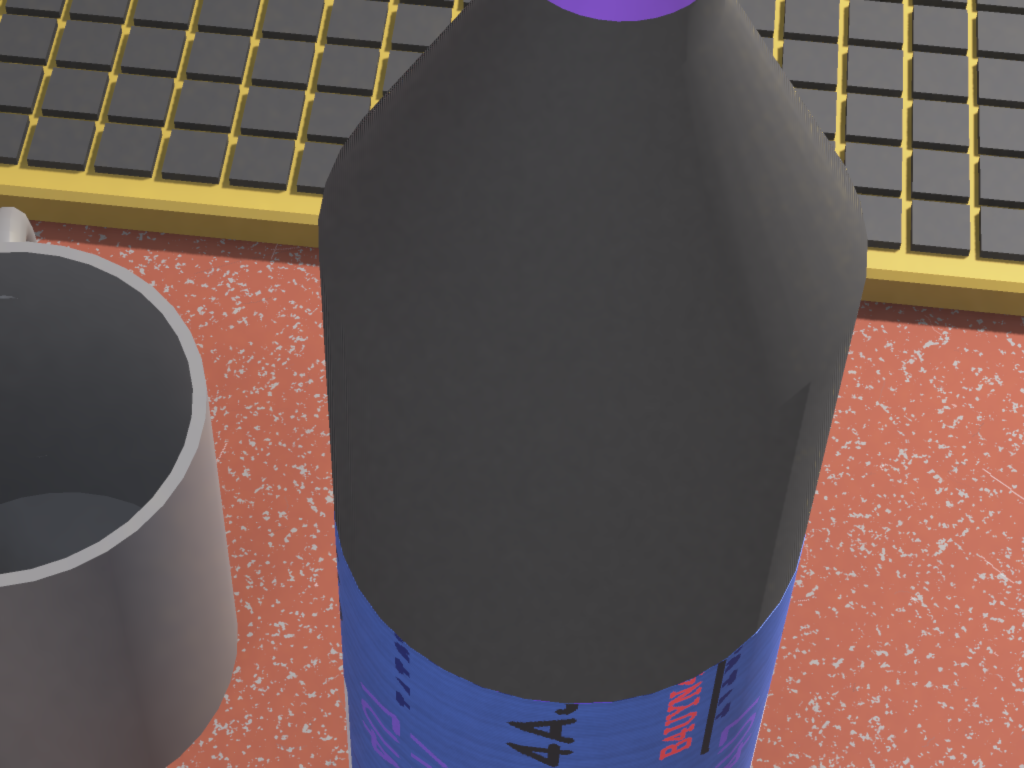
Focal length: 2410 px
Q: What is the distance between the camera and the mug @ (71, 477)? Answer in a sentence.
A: From where the picture was taken, the mug @ (71, 477) is about 620 mm away.
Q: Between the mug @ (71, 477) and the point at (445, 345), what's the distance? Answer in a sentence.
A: The Euclidean distance from the mug @ (71, 477) to the point at (445, 345) measures 281 mm.
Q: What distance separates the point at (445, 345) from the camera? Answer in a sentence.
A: In this image, the depth of the point at (445, 345) is roughly 360 mm.
